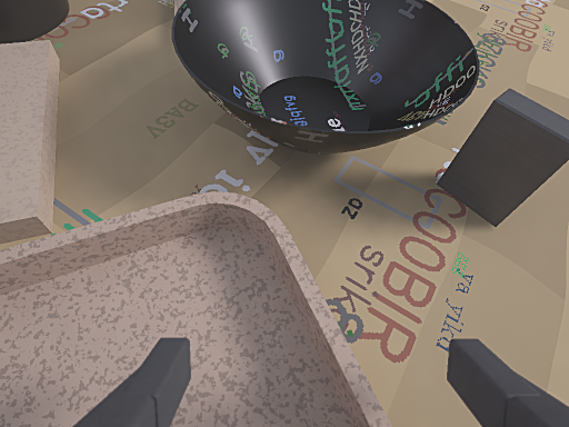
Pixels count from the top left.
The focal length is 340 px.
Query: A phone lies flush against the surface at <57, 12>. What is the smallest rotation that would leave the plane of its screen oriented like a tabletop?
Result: 86 deg.
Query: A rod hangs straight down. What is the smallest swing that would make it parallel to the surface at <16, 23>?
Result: 4 deg.
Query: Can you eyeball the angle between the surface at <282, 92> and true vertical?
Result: 90 deg.
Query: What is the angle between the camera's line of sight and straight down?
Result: 35 deg.
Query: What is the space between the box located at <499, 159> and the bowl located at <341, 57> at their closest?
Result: 0.9 cm.
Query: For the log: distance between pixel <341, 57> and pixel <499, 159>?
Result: 12.5 cm.
